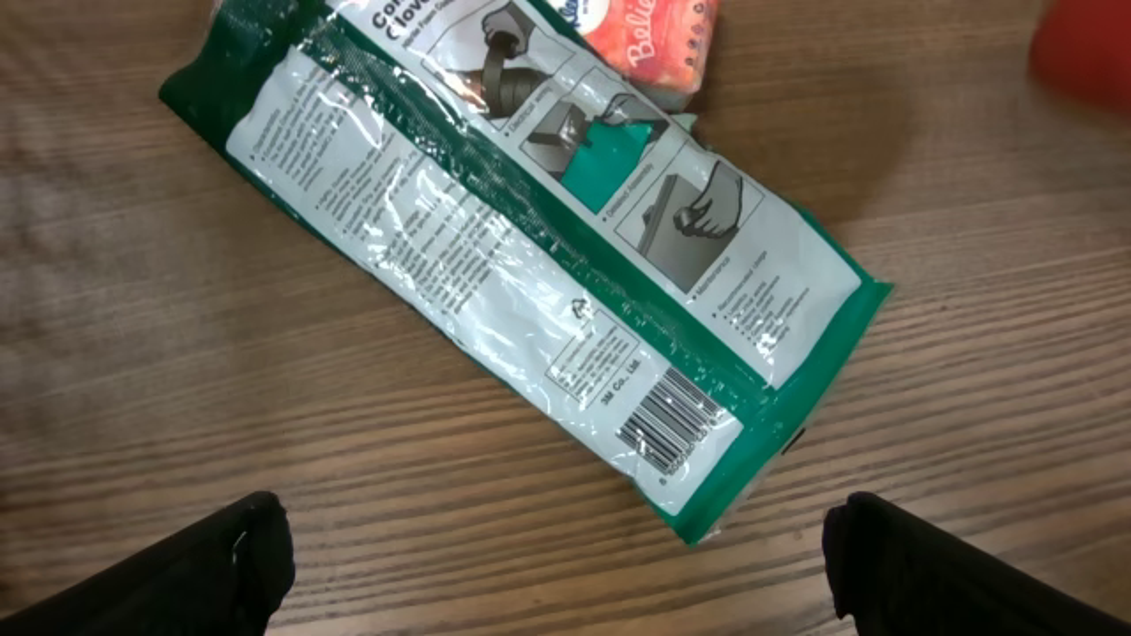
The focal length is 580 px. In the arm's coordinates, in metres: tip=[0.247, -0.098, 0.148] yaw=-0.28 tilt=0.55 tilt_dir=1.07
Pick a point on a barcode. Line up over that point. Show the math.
Barcode: at (674, 417)
Where the gripper would land: (516, 422)
Error right in the image ≈ 0.062 m
Error up in the image ≈ 0.005 m
Image right, in the arm's axes = (cos(yaw), sin(yaw)) = (cos(-0.28), sin(-0.28)) = (0.961, -0.276)
Image up, in the arm's axes = (-sin(yaw), cos(yaw)) = (0.276, 0.961)
Move = error right × image right + error up × image up = 0.062 × (0.961, -0.276) + 0.005 × (0.276, 0.961) = (0.061, -0.012) m
New position = tip + move = (0.247, -0.098) + (0.061, -0.012) = (0.308, -0.110) m
Distance to move = √(0.061² + (-0.012)²) = 0.062 m
Lined up before moving (within 0.02 m)? 0.062 ≥ 0.02, so no
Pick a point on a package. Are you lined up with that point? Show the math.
Package: at (658, 299)
Where the gripper would land: (516, 422)
Error right in the image ≈ 0.053 m
Error up in the image ≈ 0.052 m
Image right, in the arm's axes = (cos(yaw), sin(yaw)) = (cos(-0.28), sin(-0.28)) = (0.961, -0.276)
Image up, in the arm's axes = (-sin(yaw), cos(yaw)) = (0.276, 0.961)
Move = error right × image right + error up × image up = 0.053 × (0.961, -0.276) + 0.052 × (0.276, 0.961) = (0.065, 0.035) m
New position = tip + move = (0.247, -0.098) + (0.065, 0.035) = (0.312, -0.063) m
Distance to move = √(0.065² + 0.035²) = 0.074 m
Lined up (within 0.02 m)? 0.074 ≥ 0.02, so no
